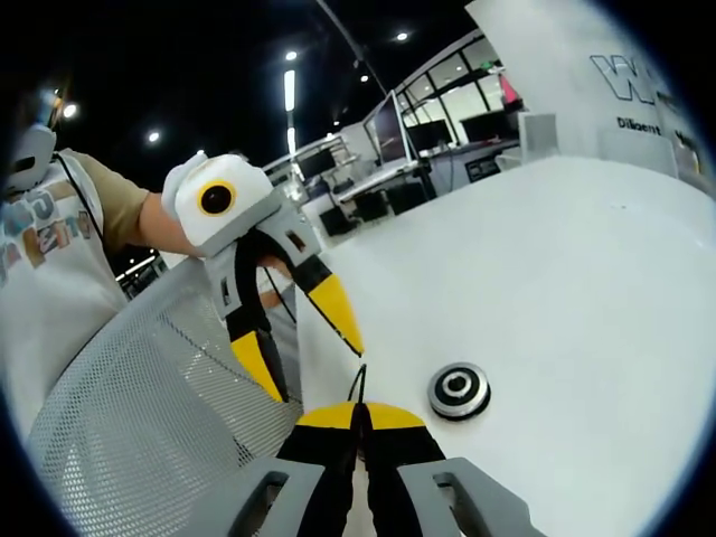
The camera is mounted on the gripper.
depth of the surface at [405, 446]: 65 millimeters.
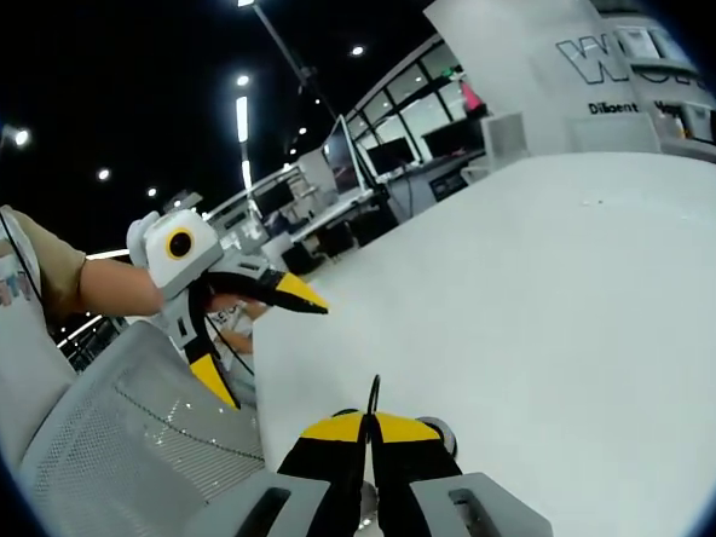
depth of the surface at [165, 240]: 183 millimeters.
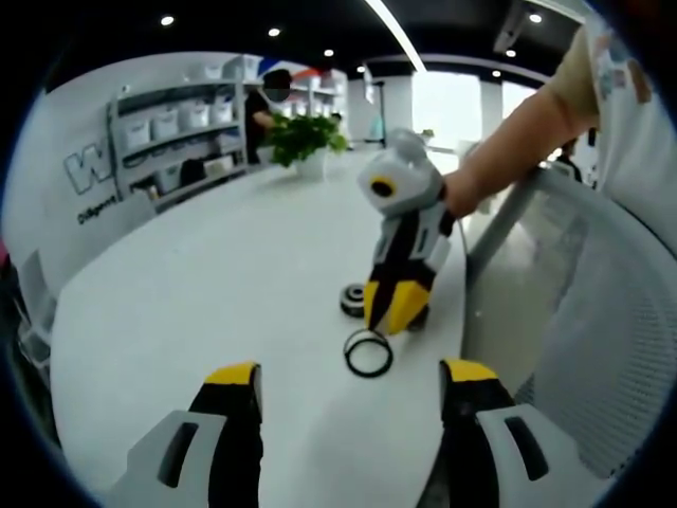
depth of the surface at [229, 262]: 371 millimeters.
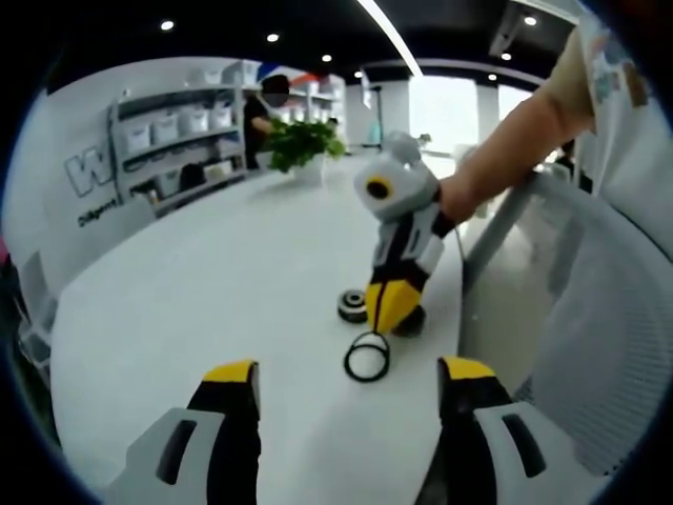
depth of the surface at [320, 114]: 3430 millimeters.
